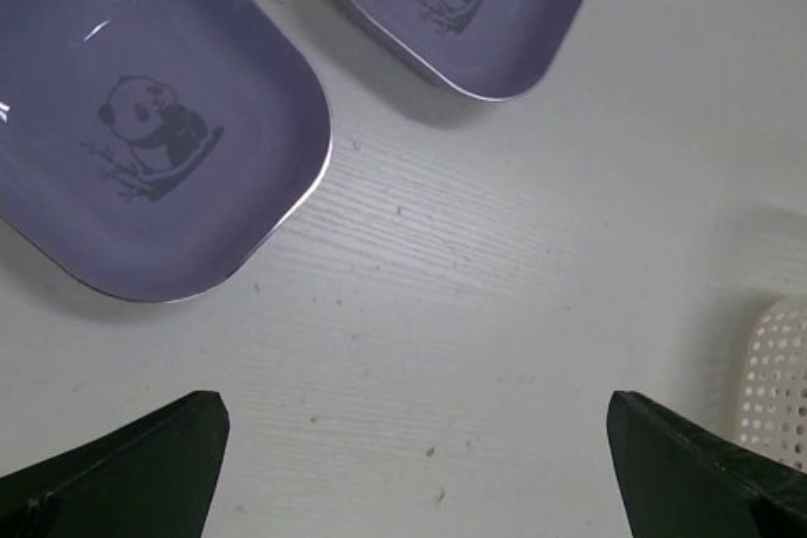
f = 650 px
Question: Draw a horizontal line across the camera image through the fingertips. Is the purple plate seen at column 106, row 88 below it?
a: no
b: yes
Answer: a

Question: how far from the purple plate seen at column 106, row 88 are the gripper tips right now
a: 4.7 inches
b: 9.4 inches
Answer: b

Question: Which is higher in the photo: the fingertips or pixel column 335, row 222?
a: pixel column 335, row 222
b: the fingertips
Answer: a

